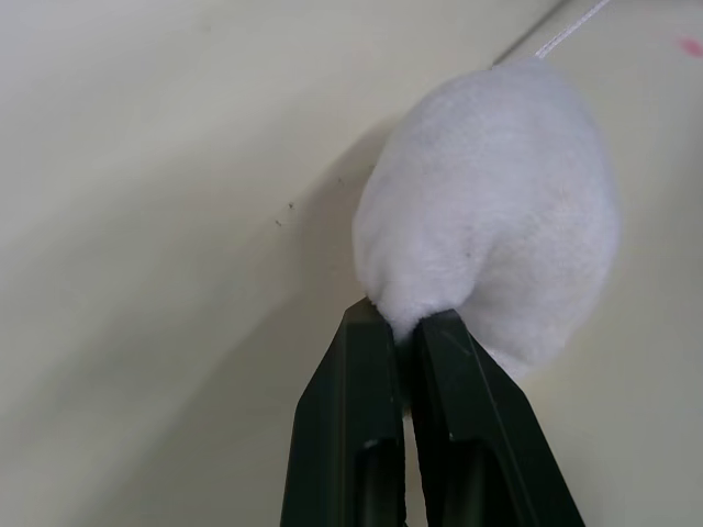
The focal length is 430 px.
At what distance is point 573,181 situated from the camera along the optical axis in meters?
0.086

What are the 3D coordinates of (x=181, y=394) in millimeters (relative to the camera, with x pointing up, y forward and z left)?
(-35, 116, 46)

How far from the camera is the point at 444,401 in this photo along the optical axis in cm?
6.3

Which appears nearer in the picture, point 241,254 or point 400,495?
point 400,495

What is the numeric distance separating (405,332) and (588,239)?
4.4 centimetres

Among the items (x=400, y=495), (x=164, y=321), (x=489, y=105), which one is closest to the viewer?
(x=400, y=495)

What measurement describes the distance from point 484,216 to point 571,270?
0.024m

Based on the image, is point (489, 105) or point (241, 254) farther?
point (241, 254)

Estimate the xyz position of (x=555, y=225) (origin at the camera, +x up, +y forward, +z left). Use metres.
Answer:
(0.007, 0.084, -0.039)

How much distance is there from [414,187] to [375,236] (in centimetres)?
1.1

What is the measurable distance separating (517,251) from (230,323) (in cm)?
8.2

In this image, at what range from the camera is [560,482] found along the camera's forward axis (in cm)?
5.6

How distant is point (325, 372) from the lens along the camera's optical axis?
68 mm

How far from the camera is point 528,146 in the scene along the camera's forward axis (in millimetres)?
84

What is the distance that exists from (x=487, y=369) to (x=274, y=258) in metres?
0.084

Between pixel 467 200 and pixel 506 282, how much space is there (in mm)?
20

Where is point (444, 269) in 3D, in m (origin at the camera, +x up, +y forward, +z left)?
(-0.001, 0.077, -0.016)

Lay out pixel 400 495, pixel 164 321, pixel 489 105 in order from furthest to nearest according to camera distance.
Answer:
pixel 164 321
pixel 489 105
pixel 400 495

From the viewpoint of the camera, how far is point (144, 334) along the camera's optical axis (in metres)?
0.126

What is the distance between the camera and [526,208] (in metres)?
0.082

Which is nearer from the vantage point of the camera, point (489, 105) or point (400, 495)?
point (400, 495)

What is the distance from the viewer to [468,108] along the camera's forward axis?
83mm

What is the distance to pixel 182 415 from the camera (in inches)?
4.43
